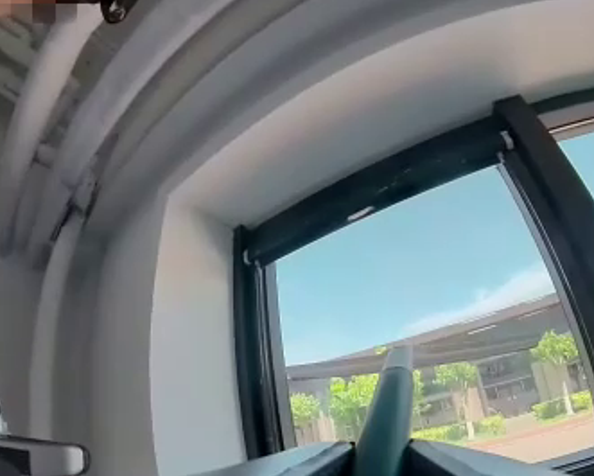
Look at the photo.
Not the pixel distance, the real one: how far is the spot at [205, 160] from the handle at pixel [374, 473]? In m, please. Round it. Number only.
0.80
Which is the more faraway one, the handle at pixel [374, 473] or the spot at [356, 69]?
spot at [356, 69]
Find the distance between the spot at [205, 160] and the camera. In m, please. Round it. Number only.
0.77
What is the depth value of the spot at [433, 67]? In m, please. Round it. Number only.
0.54
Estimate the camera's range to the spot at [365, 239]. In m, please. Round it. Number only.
0.82
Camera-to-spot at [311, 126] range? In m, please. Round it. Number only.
0.70
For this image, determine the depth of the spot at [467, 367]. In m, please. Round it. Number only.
0.48
